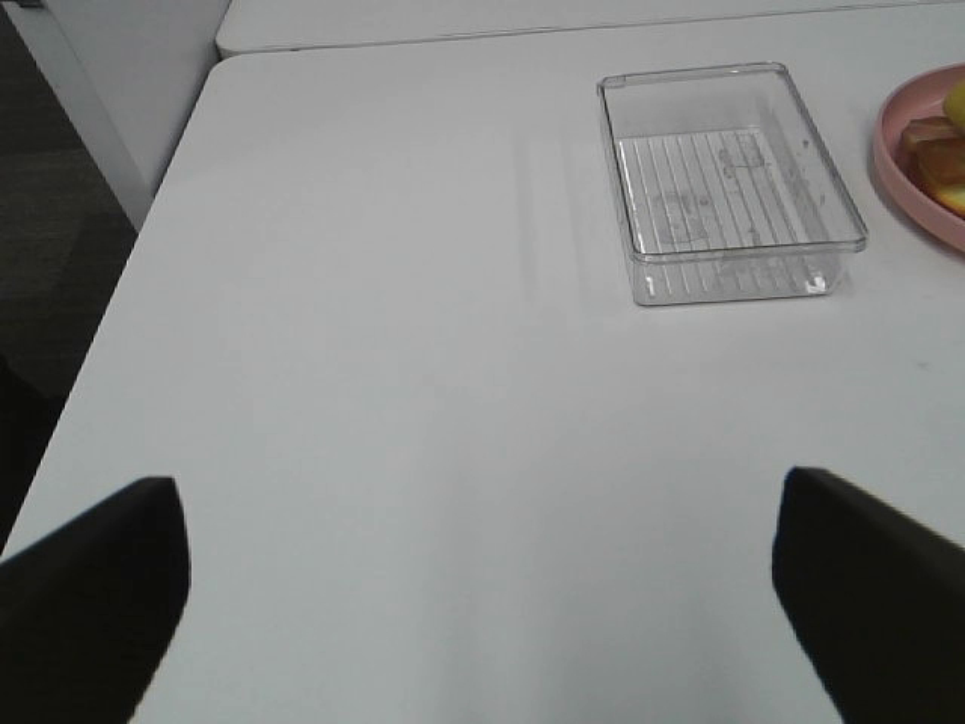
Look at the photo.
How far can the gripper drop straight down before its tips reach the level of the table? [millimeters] 242 mm
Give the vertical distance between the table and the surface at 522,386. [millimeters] 0 mm
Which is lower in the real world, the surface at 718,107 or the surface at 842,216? The surface at 718,107
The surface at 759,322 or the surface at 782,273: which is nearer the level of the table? The surface at 759,322
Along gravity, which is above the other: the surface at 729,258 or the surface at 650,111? The surface at 729,258
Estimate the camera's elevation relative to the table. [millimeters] 355 mm
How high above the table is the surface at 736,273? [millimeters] 24 mm
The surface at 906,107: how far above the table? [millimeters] 17 mm
